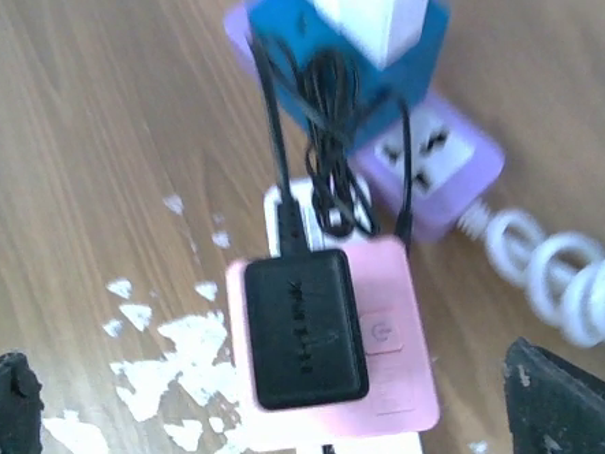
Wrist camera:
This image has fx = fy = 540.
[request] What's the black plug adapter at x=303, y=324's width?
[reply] 25 millimetres
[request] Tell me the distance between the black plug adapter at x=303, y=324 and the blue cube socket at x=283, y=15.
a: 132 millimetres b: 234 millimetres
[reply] a
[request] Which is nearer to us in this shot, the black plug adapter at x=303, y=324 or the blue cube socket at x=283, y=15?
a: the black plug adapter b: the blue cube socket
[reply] a
